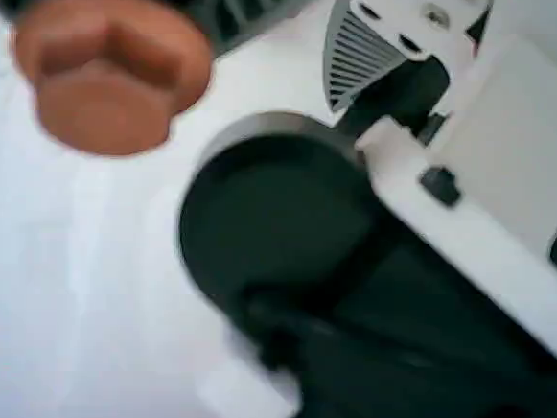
Could you check if the point at column 280, row 75 is closer to the camera than 7.8 inches?
No
Depth reading at the point at column 165, row 221?
10.8 inches
What's the depth to the point at column 138, row 307?
10.9 inches
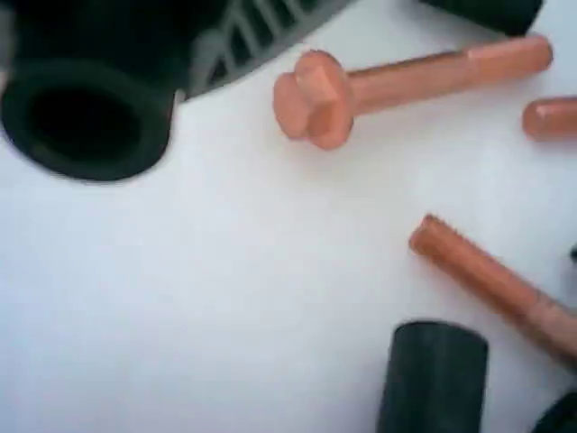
Could you check if the point at column 383, row 118 is closer to the camera than 10 inches?
Yes
Depth reading at the point at column 553, row 151?
7.0 inches
What's the depth to the point at column 572, row 93?
6.6 inches
